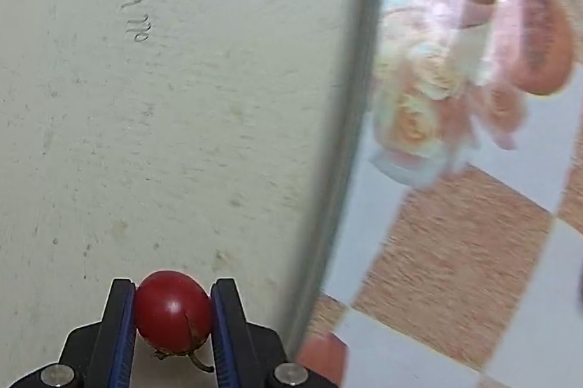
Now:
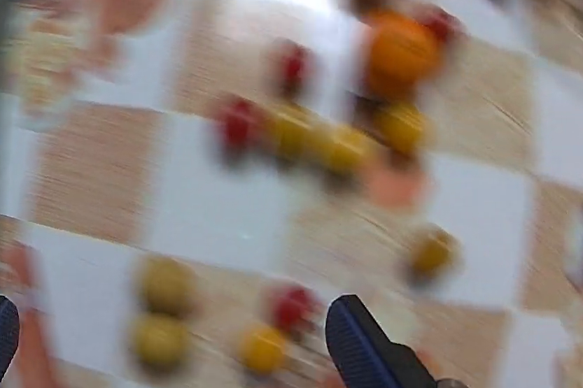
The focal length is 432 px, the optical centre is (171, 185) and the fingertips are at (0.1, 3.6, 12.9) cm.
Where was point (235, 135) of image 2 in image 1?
out of view
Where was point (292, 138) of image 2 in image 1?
out of view
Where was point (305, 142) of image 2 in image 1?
out of view
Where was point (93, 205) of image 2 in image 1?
[453, 311]
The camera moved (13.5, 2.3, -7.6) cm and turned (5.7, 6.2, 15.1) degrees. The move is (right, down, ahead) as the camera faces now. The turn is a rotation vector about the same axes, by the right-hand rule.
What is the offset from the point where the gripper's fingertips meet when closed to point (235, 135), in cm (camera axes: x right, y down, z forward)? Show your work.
Same point in image 1: out of view, so can't triangulate
Depth ≈ 18.1 cm
Right of the camera = (x − centre x) × depth ÷ focal length = (235 − 171) × 18.1 ÷ 432 = 2.7 cm
Down from the camera = (y − centre y) × depth ÷ focal length = (135 − 185) × 18.1 ÷ 432 = -2.1 cm
Offset = (right, down, depth) − fingertips = (2.7, -2.1, 18.1) − (0.1, 3.6, 12.9) = (2.6, -5.7, 5.2) cm
Between the fingers? no
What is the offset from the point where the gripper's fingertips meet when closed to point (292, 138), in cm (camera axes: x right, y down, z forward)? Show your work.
Same point in image 1: out of view, so can't triangulate
Depth ≈ 17.5 cm
Right of the camera ≈ 5.1 cm
Down from the camera ≈ -2.0 cm
Offset = (right, down, depth) − fingertips = (5.1, -2.0, 17.5) − (0.1, 3.6, 12.9) = (5.0, -5.6, 4.6) cm
Between the fingers? no
